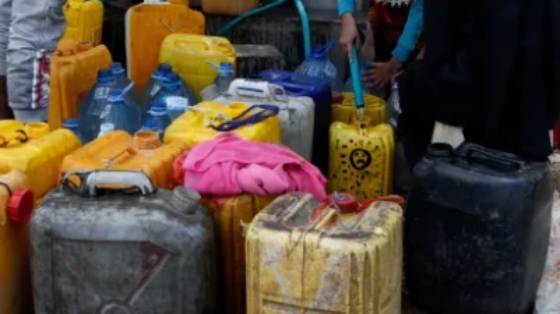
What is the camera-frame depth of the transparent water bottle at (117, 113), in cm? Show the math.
Opposite edges: (129, 83), (129, 132)
Real span across the line of sight ≈ 21.7 cm
Span in pixels = 132 - 83 = 49 px
Focal length ≈ 760 px
Distance = focal length × real span / span in pixels = 760 × 21.7 / 49 = 336.6 cm
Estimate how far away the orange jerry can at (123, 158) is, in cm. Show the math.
Opposite edges: (59, 170), (177, 182)
Real span across the line of sight ≈ 36.4 cm
Span in pixels = √((177 - 59)² + (182 - 170)²) = 119 px
Distance = focal length × real span / span in pixels = 760 × 36.4 / 119 = 232.5 cm
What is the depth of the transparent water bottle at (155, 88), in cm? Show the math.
Opposite edges: (170, 65), (142, 105)
Real span across the line of sight ≈ 22.7 cm
Span in pixels = √((170 - 142)² + (105 - 65)²) = 49 px
Distance = focal length × real span / span in pixels = 760 × 22.7 / 49 = 352.1 cm
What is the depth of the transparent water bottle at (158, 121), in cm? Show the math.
Opposite edges: (161, 99), (144, 130)
Real span across the line of sight ≈ 14.6 cm
Span in pixels = √((161 - 144)² + (130 - 99)²) = 35 px
Distance = focal length × real span / span in pixels = 760 × 14.6 / 35 = 317.0 cm
